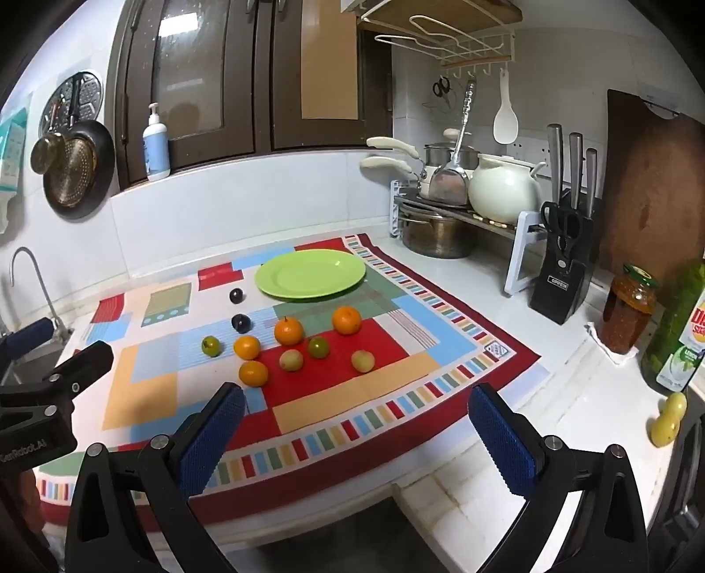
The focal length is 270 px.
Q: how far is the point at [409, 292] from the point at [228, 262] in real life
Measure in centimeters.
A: 41.5
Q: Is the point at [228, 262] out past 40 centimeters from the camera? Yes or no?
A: Yes
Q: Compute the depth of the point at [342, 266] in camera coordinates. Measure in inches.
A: 22.2
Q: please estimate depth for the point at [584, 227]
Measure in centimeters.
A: 30.7
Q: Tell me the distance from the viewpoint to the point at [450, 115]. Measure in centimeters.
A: 55.6
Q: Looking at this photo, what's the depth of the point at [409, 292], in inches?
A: 19.1
